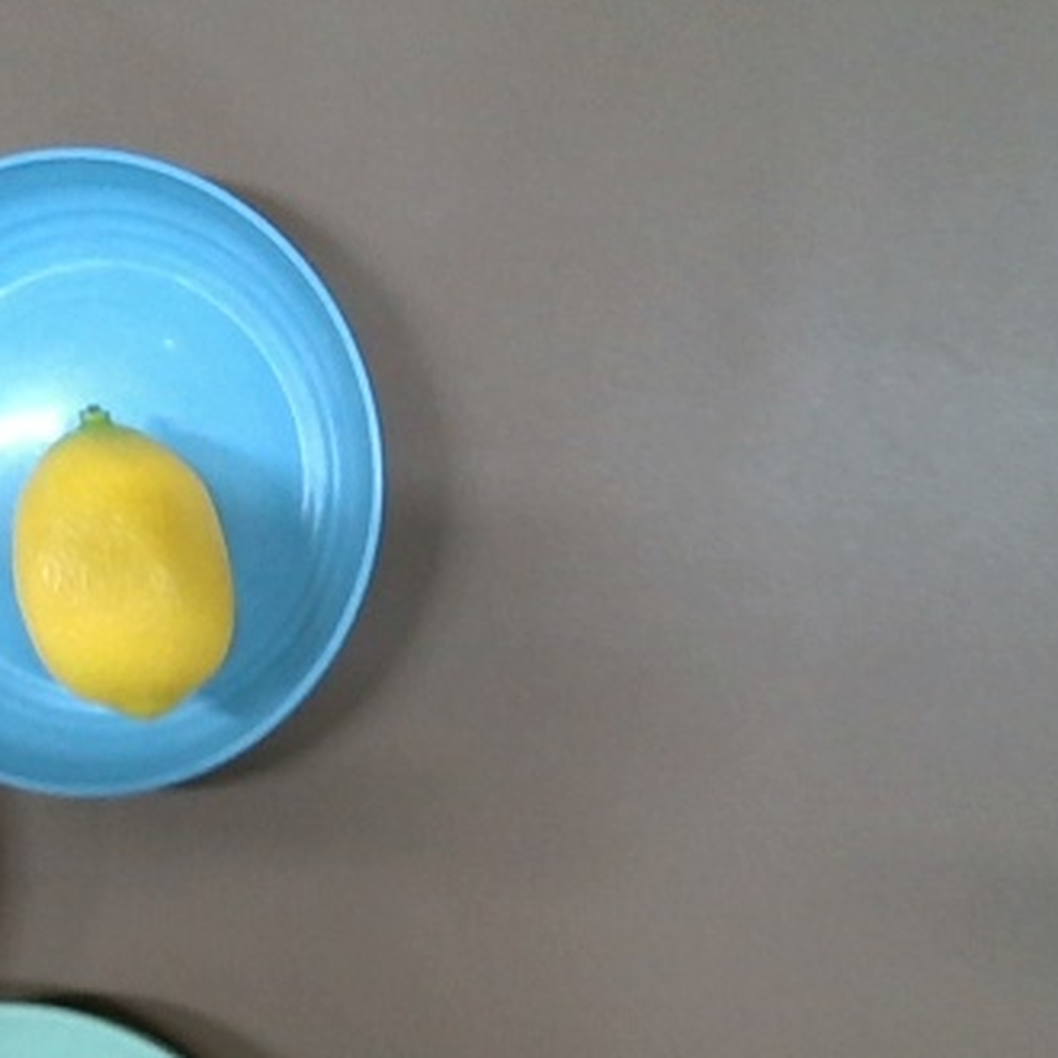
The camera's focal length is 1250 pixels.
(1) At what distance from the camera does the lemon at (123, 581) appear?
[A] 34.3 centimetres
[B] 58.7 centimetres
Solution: A
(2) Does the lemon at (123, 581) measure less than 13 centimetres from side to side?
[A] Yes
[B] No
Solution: A
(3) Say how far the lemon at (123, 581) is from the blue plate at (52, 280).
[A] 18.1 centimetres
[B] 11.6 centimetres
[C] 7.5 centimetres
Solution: B
